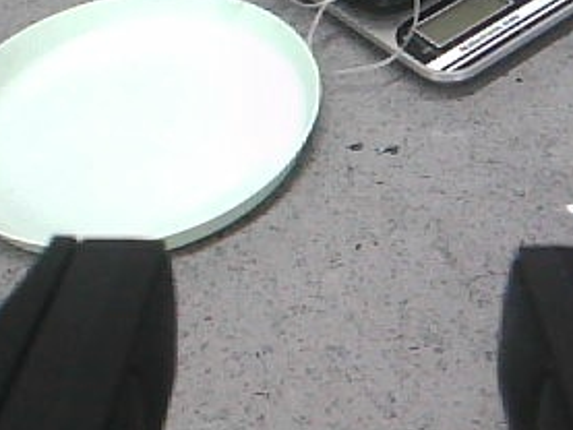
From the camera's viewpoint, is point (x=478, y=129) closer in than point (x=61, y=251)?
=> No
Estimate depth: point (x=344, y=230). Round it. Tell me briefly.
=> 45 cm.
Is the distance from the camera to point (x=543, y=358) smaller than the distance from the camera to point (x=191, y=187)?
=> Yes
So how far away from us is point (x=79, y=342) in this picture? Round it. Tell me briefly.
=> About 10 cm from the camera.
